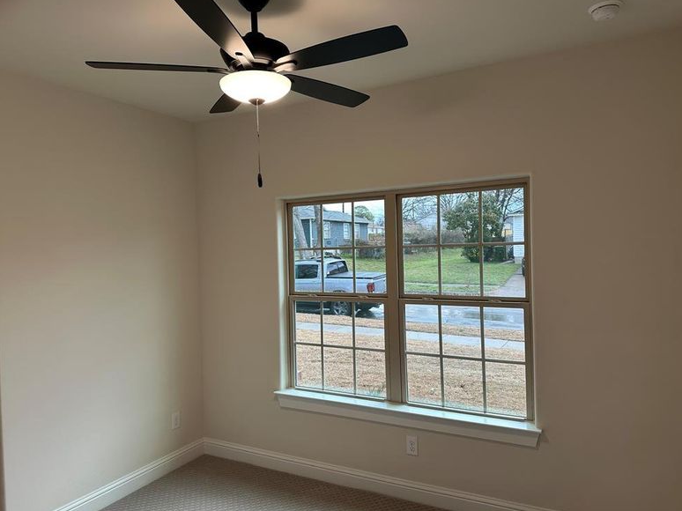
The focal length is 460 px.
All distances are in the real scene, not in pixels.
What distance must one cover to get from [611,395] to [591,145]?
1.26m

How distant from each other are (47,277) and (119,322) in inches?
21.7

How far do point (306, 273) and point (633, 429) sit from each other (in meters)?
2.10

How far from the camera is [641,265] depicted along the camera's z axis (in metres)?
2.28

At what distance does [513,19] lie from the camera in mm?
2057

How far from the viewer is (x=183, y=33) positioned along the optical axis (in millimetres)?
2094

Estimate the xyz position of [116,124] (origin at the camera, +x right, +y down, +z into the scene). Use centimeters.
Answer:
(-145, -85, 299)

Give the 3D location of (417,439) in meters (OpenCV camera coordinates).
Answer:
(0.46, 1.11, 2.81)

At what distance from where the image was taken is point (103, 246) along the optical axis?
291 cm

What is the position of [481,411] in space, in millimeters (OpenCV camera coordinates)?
(827, 916, 2745)

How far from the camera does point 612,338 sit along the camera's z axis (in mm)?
2347

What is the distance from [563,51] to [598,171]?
65 centimetres

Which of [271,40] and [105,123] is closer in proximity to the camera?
[271,40]

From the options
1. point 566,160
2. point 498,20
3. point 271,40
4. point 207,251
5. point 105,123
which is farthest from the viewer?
point 207,251

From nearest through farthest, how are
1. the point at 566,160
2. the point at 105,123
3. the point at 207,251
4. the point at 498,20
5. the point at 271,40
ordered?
the point at 271,40 < the point at 498,20 < the point at 566,160 < the point at 105,123 < the point at 207,251

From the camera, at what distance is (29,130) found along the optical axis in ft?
8.29

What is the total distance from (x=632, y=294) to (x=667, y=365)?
362mm

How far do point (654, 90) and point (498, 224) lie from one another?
97 centimetres

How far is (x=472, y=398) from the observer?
278cm

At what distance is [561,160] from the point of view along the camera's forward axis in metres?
2.44

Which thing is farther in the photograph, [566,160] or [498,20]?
[566,160]

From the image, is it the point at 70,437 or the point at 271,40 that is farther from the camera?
the point at 70,437

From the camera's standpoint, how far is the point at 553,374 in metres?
2.48
